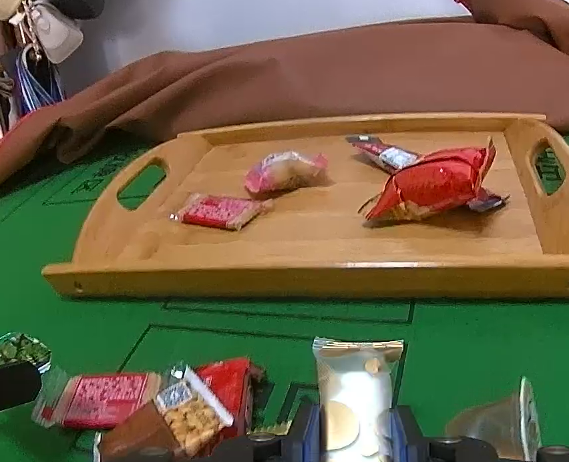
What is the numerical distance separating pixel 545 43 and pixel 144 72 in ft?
1.751

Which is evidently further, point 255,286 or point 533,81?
point 533,81

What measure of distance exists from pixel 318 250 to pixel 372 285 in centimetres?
5.7

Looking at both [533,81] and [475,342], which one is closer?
[475,342]

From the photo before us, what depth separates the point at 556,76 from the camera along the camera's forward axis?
18.52 inches

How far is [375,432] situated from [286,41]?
21.18 inches

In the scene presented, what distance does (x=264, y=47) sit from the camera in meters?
0.571

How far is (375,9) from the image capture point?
946 millimetres

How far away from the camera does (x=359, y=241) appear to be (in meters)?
0.317

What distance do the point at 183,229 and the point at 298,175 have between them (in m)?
0.097

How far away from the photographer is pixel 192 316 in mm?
298

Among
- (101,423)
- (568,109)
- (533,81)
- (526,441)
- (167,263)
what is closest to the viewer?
(526,441)

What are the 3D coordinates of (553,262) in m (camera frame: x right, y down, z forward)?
(0.139, 0.014, 0.233)

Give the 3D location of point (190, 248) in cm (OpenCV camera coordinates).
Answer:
(-6.7, 1.2, 35.0)

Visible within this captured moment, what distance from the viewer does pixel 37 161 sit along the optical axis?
677mm

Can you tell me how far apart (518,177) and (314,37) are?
1.076 feet

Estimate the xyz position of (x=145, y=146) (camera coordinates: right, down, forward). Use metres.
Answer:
(-0.179, -0.110, 0.620)

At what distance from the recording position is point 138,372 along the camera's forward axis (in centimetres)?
25.5

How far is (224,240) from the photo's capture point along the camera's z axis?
1.147ft

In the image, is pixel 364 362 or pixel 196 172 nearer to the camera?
pixel 364 362

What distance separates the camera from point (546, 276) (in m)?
0.237

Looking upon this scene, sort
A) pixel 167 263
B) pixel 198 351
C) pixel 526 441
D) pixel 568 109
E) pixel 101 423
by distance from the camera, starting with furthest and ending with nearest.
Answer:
pixel 568 109 → pixel 167 263 → pixel 198 351 → pixel 101 423 → pixel 526 441

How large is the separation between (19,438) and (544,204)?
1.169 ft
